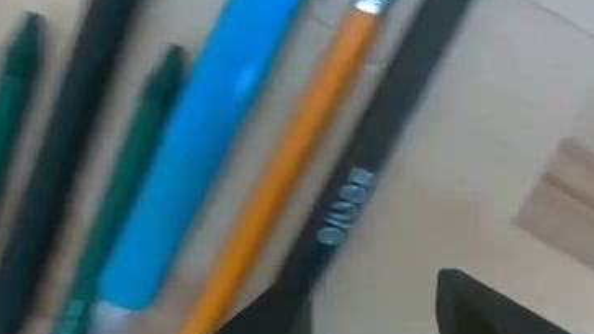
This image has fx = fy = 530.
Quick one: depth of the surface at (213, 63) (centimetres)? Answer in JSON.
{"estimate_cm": 11.6}
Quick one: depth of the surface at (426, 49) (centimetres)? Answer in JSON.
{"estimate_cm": 11.3}
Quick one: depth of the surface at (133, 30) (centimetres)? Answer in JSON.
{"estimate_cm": 12.6}
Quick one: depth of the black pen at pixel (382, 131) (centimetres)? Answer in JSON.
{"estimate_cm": 11.4}
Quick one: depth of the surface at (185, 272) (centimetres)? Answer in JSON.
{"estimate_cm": 12.9}
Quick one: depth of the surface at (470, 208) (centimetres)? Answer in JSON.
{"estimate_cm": 11.9}
